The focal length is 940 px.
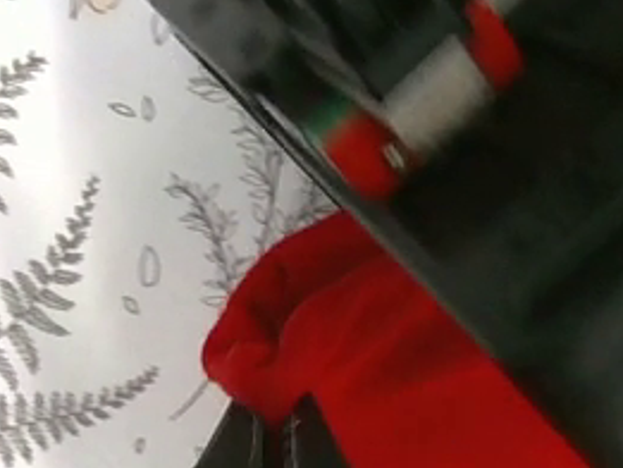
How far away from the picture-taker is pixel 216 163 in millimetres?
201

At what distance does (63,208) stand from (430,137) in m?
0.135

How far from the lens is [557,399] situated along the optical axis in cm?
7.1

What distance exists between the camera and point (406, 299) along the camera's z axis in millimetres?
176

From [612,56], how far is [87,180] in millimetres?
142

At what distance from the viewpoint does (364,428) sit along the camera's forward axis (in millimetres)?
194

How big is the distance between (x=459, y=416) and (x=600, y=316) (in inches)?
5.19

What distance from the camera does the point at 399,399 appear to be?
19.3 centimetres

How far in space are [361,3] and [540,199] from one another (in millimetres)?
23

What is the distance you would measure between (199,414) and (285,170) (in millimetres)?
56

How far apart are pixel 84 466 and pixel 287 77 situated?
13.7cm

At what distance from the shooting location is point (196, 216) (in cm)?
20.2

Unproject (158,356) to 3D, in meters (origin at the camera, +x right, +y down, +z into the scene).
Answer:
(-0.033, 0.027, 0.203)

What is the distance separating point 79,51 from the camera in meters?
0.201

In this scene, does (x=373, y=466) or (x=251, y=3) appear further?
(x=373, y=466)

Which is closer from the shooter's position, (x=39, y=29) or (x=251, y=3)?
(x=251, y=3)

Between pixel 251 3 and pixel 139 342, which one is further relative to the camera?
pixel 139 342

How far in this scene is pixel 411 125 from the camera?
0.082m

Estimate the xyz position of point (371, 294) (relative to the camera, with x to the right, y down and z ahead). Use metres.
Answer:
(0.011, 0.011, 0.173)

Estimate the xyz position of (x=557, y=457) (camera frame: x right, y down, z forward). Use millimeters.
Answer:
(52, 47, 196)

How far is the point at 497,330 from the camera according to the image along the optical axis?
71 mm
